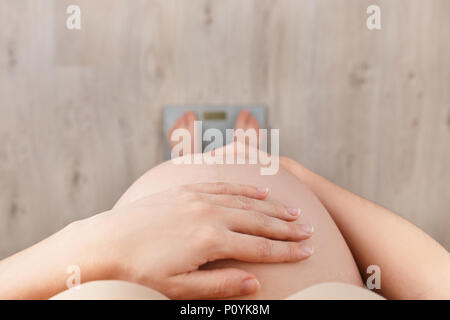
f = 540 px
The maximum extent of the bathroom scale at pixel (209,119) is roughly 0.30 m.
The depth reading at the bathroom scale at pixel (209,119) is 1.57 m.
